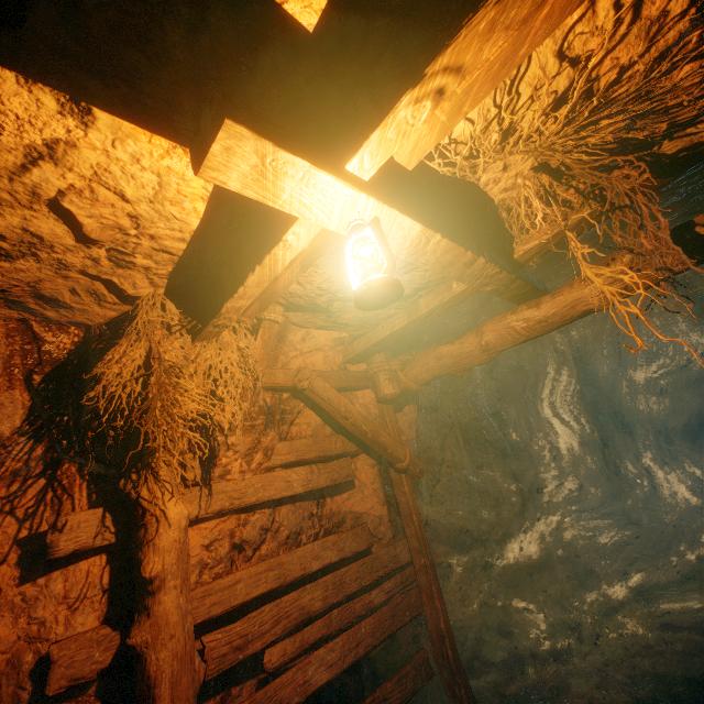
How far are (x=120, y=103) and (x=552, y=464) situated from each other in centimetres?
1053

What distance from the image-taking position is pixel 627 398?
13.9 m

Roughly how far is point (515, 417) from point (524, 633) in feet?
13.8

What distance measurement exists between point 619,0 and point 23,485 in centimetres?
441

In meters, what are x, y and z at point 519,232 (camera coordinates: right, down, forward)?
(1.32, -0.94, 2.78)

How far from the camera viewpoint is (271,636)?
2.79 m

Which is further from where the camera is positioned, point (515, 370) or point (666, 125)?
point (515, 370)

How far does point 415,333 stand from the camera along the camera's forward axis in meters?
5.21

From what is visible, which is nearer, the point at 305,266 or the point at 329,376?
the point at 305,266

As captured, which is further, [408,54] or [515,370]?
[515,370]

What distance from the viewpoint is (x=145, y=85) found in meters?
1.48

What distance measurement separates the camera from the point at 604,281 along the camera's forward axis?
2.89m

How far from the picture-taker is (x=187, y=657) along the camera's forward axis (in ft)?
7.03

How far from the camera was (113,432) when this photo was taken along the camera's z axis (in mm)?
2561

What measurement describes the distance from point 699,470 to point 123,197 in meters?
17.6

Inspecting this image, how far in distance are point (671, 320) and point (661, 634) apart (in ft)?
21.7

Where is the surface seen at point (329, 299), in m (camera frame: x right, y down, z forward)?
(-0.22, -0.51, 3.41)

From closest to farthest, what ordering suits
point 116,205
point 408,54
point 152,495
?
1. point 408,54
2. point 116,205
3. point 152,495

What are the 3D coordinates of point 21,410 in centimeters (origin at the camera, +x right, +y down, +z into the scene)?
(-235, 42, 250)

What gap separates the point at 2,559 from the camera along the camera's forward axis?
2.24 metres

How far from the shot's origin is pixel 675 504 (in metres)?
10.0

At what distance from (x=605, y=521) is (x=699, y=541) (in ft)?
10.5

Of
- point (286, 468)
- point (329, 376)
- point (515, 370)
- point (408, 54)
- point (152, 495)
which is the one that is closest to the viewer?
point (408, 54)
